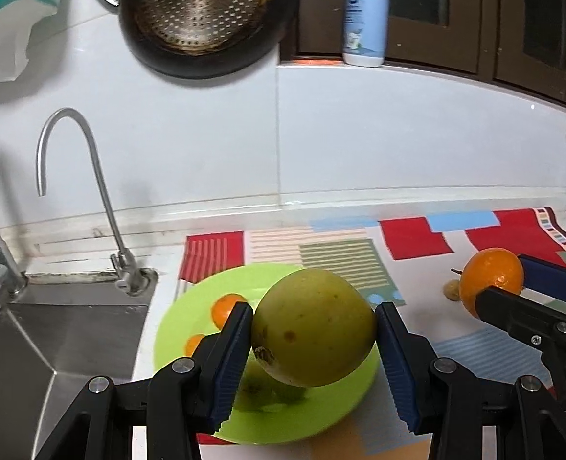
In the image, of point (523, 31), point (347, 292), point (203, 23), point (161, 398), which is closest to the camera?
point (161, 398)

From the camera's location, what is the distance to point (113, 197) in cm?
42.2

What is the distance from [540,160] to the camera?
0.449m

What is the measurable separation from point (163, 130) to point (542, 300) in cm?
58.3

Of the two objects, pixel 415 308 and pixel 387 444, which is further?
pixel 415 308

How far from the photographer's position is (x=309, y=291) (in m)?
0.107

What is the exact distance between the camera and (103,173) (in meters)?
0.399

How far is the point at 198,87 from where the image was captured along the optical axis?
0.353m

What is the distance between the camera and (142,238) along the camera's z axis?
0.446 metres

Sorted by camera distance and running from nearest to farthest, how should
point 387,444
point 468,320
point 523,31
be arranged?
point 387,444 < point 468,320 < point 523,31

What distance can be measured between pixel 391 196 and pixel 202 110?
0.316 meters

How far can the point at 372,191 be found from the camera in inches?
18.11

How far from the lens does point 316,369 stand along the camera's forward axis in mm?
99

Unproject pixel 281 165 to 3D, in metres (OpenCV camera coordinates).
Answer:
(-0.003, -0.092, 0.426)

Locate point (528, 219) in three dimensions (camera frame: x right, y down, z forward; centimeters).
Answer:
(48.3, -2.2, 45.0)

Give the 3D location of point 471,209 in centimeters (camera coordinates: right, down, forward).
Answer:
(34.3, -3.9, 47.1)

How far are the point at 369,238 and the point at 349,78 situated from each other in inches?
9.21

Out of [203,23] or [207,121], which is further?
[207,121]

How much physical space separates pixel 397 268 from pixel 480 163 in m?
0.270

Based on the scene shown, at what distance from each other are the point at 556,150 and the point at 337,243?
21.85 inches

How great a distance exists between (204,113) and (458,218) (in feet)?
1.446

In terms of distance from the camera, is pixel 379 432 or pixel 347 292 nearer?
pixel 347 292

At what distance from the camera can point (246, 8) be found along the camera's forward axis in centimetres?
26.8
